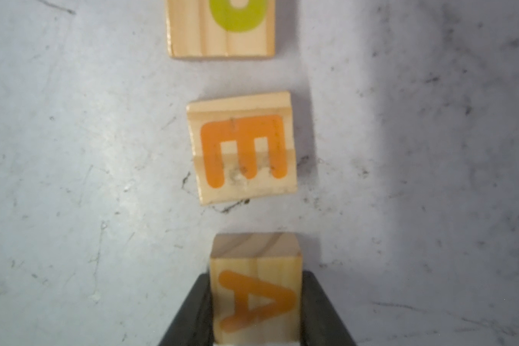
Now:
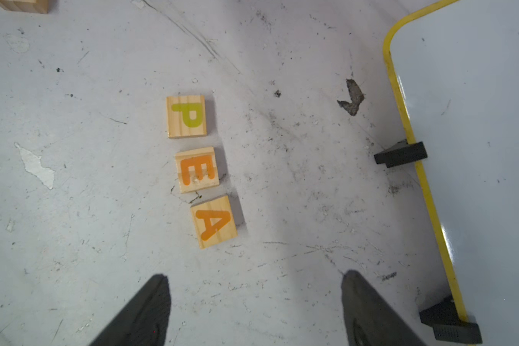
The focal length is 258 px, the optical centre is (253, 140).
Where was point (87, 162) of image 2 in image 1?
out of view
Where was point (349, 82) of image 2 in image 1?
out of view
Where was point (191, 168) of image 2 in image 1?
[228, 146]
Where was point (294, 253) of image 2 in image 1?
[432, 329]
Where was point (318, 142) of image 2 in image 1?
out of view
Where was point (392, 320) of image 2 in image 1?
on the gripper
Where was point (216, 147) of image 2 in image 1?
[294, 91]
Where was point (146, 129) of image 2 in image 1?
[123, 32]
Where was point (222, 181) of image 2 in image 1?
[299, 176]
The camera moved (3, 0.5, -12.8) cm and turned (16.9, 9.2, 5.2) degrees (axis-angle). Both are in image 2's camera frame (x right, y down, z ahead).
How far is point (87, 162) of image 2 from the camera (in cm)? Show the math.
Match in image 1: out of view, so can't triangulate
Depth ≈ 19.7 cm
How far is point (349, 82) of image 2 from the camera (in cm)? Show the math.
Match in image 1: out of view, so can't triangulate
Depth ≈ 24.5 cm
